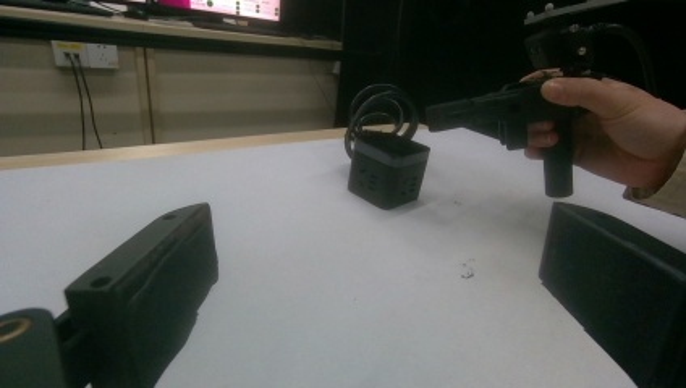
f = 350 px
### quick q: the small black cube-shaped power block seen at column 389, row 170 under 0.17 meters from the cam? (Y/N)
N

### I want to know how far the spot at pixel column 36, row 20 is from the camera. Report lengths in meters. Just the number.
1.059

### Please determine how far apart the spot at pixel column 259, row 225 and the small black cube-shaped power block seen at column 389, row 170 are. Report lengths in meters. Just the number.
0.127

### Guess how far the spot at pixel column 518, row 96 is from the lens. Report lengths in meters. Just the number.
0.289

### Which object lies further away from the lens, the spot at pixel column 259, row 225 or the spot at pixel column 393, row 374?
spot at pixel column 259, row 225

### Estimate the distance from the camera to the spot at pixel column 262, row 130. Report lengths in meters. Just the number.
1.745

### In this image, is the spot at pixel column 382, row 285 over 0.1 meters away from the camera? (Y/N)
Y

